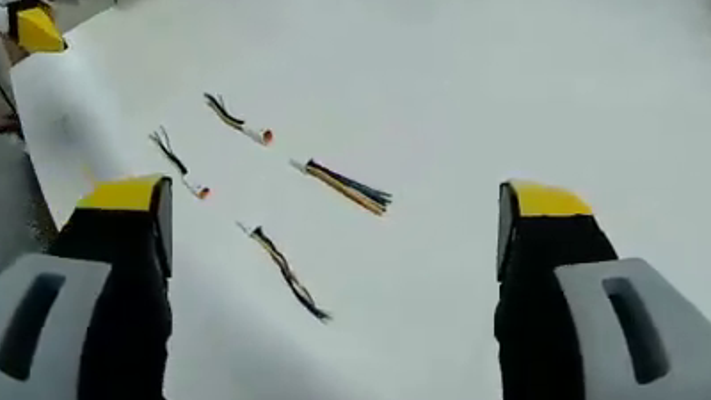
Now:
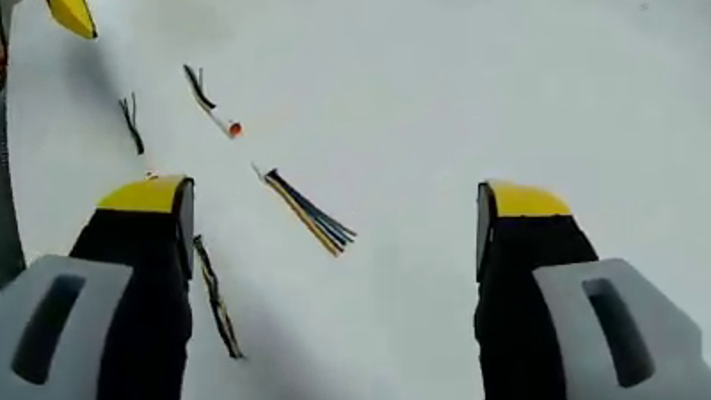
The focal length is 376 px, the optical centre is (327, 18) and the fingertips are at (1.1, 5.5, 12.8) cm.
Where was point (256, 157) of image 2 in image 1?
[294, 156]
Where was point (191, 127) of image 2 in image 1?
[224, 143]
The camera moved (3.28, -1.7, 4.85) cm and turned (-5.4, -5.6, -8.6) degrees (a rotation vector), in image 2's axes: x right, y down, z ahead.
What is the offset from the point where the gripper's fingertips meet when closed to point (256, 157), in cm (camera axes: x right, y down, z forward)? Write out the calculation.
Match in image 1: (294, 156)
Lens distortion: small
With the camera's turn undone = (294, 156) rotated by (5.4, 5.6, 8.6) degrees = (314, 113)
Parallax in x = 314 - 256 = 58 px
Pixels from centre = 314 - 327 = -13 px
Depth = (focal length * move right - pixels from centre * move ahead) / parallax = (376 * 3.28 - (-13) * 4.85) / 58 = (1233.28 - (-63.05)) / 58 = 1296.33 / 58 = 22.4 cm
Right of the camera ≈ -4.4 cm
Down from the camera ≈ 8.8 cm
Offset = (right, down, depth) - fingertips = (-4.4, 8.8, 22.4) - (1.1, 5.5, 12.8) = (-5.5, 3.3, 9.6) cm
Between the fingers? no
